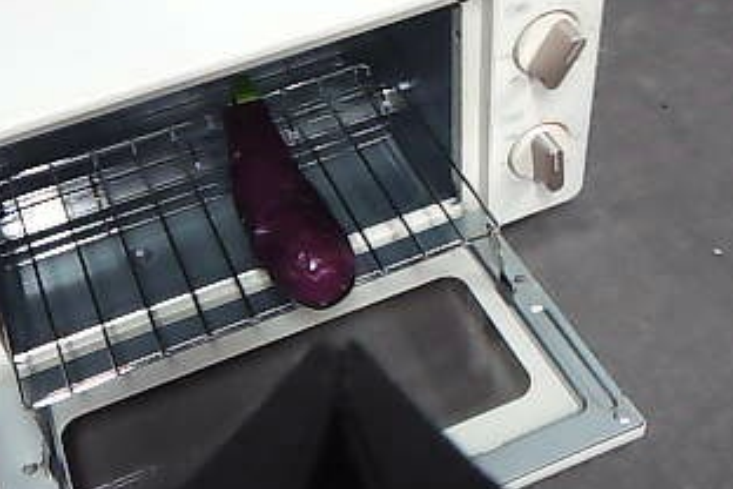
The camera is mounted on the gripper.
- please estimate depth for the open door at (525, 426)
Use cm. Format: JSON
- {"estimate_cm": 50.5}
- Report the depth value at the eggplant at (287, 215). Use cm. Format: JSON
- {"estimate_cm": 51.7}
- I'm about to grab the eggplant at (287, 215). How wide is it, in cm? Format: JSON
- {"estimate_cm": 4.0}
